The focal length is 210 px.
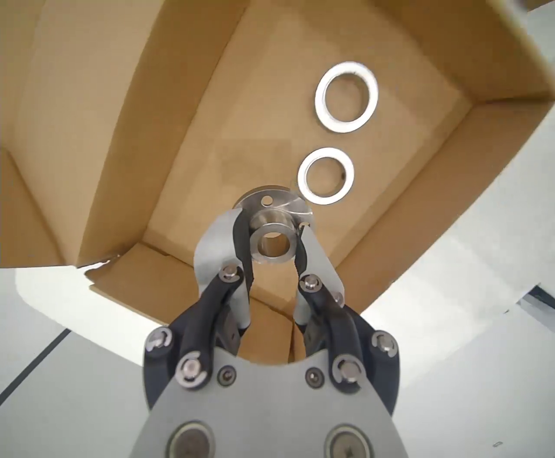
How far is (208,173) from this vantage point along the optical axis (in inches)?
7.80

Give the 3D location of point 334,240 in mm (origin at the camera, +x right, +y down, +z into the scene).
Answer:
(67, 10, 218)

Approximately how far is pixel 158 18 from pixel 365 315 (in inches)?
12.92

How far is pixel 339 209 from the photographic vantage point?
8.09 inches

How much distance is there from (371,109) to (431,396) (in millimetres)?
460

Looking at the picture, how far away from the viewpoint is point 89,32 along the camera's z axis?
0.12 m

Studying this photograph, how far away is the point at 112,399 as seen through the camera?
0.41 metres

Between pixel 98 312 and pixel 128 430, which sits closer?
pixel 98 312

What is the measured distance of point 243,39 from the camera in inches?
6.18

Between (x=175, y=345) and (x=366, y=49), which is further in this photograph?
(x=366, y=49)

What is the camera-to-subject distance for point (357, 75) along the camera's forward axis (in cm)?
15.4

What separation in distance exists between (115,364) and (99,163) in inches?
21.64

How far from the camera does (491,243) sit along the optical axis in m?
0.21

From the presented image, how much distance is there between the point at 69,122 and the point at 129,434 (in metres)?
0.56

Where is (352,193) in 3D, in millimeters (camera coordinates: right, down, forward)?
(79, -37, 199)

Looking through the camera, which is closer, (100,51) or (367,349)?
(367,349)

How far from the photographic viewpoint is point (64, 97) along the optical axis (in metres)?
0.14

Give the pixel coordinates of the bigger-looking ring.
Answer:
[319,97]
